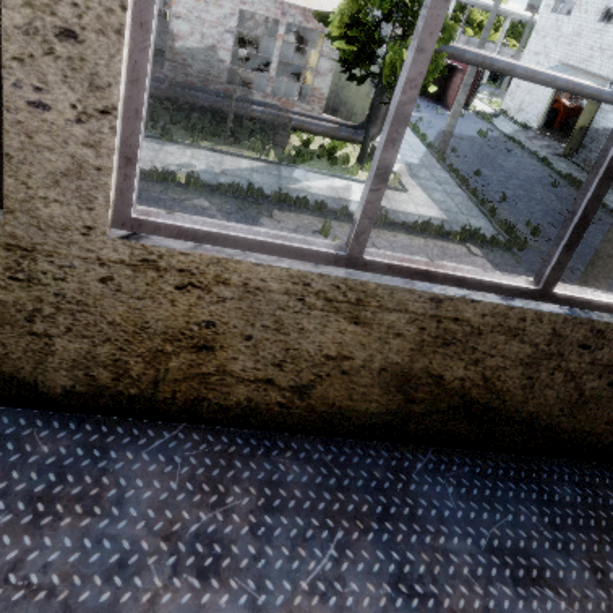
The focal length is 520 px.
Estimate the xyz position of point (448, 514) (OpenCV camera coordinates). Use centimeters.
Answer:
(65, 92, 247)

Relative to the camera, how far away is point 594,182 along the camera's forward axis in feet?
6.69

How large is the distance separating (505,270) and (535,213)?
7170 mm

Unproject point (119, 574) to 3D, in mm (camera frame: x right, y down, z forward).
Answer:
(-634, 897, 1957)

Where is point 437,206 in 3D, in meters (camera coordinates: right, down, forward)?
(4.91, -3.80, 18.85)

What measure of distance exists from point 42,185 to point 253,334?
98cm

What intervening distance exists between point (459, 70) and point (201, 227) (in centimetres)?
3908

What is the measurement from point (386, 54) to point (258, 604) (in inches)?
729

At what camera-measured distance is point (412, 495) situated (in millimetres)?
2511

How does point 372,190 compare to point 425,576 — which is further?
point 425,576

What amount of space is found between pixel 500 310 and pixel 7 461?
2101 mm

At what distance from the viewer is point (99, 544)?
2020 mm

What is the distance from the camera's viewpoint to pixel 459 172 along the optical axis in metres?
23.5

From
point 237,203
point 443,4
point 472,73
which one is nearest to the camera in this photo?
point 443,4

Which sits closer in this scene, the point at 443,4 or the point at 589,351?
the point at 443,4

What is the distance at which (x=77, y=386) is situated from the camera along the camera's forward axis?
2.33 metres

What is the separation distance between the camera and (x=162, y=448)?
7.84 ft

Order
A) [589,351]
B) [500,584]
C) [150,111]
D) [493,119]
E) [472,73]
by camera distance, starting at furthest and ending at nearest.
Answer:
1. [493,119]
2. [472,73]
3. [150,111]
4. [589,351]
5. [500,584]

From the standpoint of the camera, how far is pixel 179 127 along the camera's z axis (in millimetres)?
18946

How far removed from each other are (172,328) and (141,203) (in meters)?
12.2

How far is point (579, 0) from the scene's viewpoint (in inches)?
1319

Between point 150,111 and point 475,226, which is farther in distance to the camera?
point 150,111

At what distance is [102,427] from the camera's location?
2.40 m
